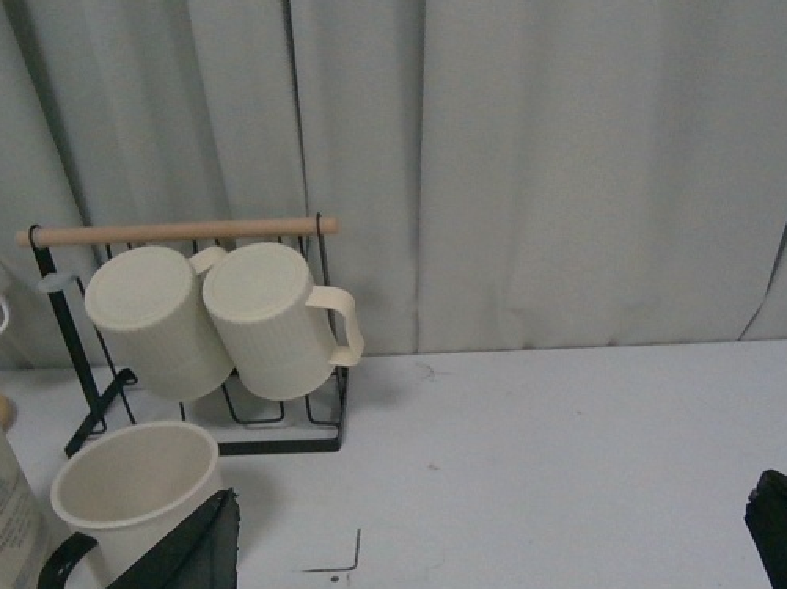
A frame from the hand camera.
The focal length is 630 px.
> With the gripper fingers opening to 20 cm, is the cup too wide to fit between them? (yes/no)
No.
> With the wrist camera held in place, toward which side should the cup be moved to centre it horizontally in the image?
Right.
